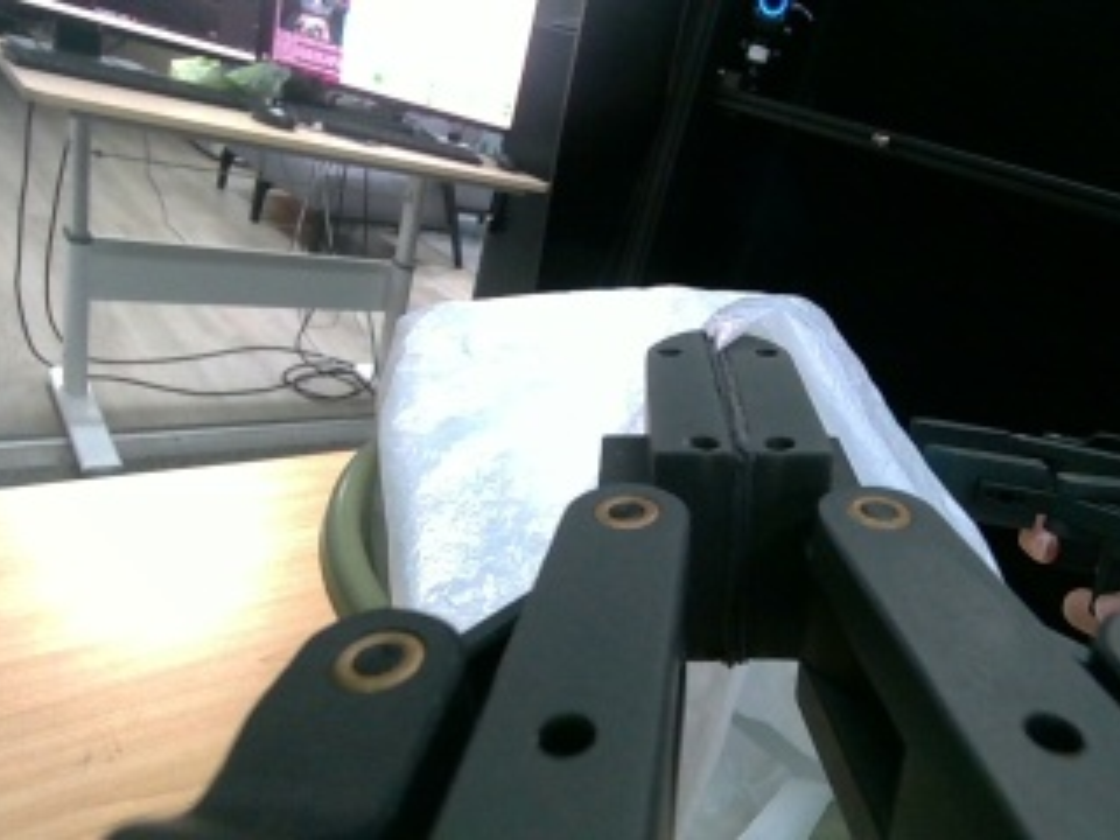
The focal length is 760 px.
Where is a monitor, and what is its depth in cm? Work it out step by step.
Position in the image: (425, 54)
Endpoints: (281, 64), (523, 64)
Size in the image = 523 − 281 = 242 px
Physical size ≈ 55.0 cm
Distance = focal length × physical size / size in the image = 760 × 55.0 / 242 = 172.7 cm
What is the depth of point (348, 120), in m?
1.676
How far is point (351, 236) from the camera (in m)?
2.906
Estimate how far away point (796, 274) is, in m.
1.548
